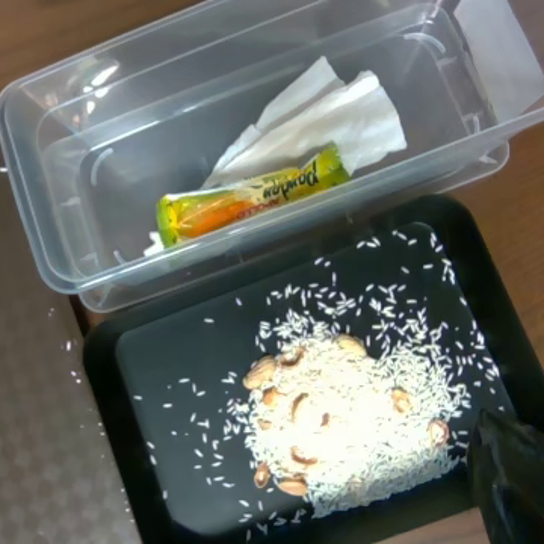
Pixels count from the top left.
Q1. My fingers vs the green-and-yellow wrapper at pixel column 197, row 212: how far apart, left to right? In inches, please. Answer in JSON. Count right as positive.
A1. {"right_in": -0.7}

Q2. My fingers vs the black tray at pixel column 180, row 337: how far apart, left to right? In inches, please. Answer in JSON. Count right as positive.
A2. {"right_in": -1.2}

